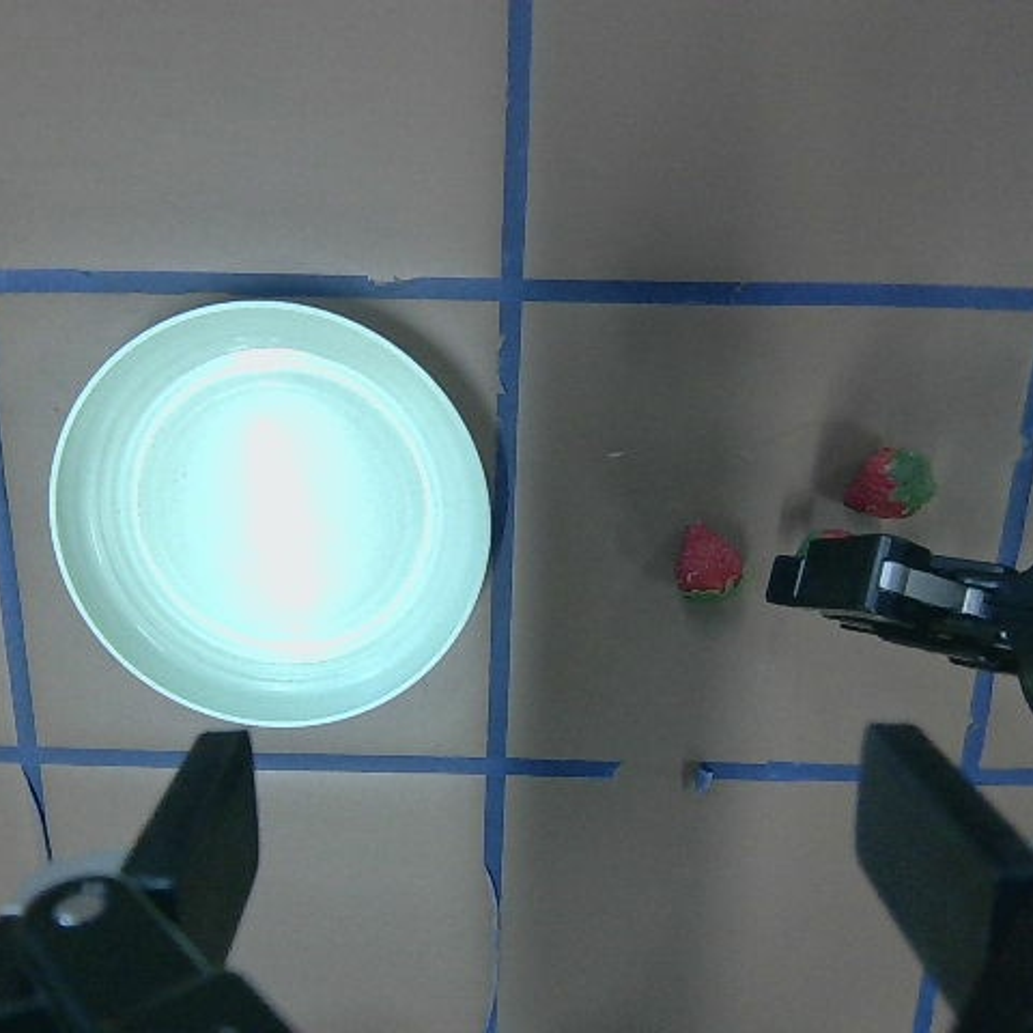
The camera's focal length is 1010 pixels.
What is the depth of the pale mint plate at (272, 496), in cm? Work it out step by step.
Physical size ≈ 19.6 cm
Edge pixels: (112, 356), (425, 670)
Size in pixels = √((425 - 112)² + (670 - 356)²) = 443 px
Depth = focal length · physical size / size in pixels = 1010 · 19.6 / 443 = 44.7 cm
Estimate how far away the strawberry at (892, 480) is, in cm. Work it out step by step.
Physical size ≈ 2.9 cm
Edge pixels: (885, 516), (898, 451)
Size in pixels = √((898 - 885)² + (516 - 451)²) = 66 px
Depth = focal length · physical size / size in pixels = 1010 · 2.9 / 66 = 44.4 cm
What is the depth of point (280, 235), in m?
0.437
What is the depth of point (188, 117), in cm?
42.4
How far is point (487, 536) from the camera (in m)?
0.448
